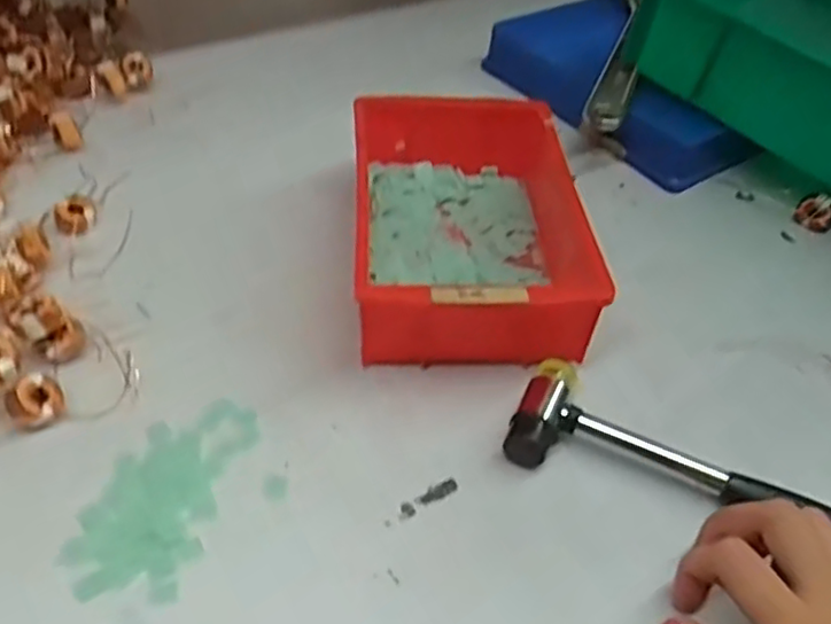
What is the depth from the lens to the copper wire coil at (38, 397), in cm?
37.2
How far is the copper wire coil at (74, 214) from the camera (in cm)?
47.7
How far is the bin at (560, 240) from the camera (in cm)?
46.4
